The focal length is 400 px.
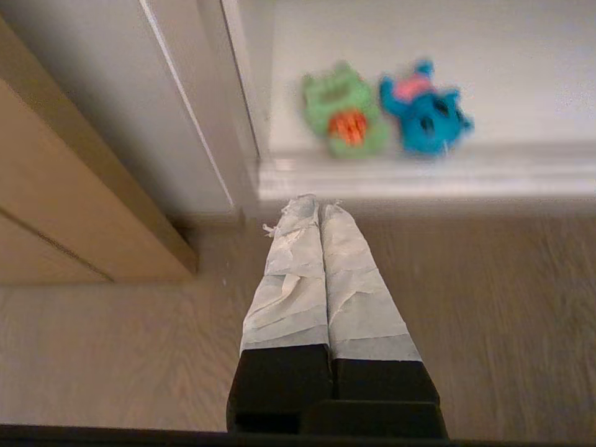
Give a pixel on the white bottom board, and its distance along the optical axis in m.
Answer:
(530,75), 0.823 m

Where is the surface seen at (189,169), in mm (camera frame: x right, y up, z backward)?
(-165, 81, -601)

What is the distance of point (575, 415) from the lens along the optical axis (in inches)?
25.35

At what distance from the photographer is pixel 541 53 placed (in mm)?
842

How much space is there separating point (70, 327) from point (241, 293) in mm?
327

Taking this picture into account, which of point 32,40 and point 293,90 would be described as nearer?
point 32,40

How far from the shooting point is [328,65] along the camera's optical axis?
0.849 metres

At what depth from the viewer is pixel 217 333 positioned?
718 mm

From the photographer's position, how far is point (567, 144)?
764 mm

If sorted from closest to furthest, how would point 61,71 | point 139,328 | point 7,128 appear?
point 7,128 < point 61,71 < point 139,328

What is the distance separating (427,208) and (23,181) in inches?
25.83

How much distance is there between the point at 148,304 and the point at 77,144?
0.454m

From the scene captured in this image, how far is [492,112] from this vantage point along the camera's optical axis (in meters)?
0.790

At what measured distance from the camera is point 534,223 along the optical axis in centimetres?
78.2

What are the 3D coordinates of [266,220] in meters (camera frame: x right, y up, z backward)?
(-0.064, 0.006, -0.788)

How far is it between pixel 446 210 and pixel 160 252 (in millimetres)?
530

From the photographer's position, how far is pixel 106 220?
477 millimetres

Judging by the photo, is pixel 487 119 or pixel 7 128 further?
pixel 487 119
